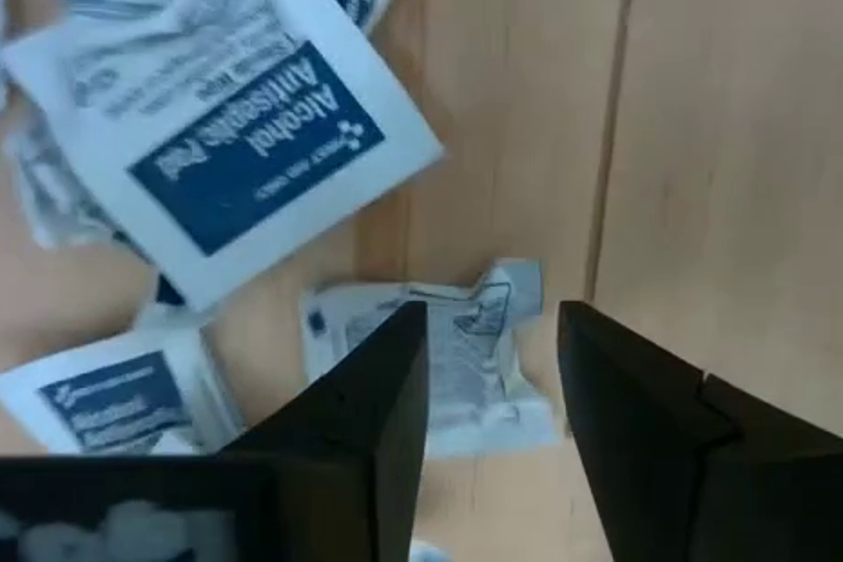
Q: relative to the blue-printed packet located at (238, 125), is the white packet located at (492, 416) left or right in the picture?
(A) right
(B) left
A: (A) right
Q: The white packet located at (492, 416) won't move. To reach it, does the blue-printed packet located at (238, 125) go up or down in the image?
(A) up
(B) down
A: (B) down
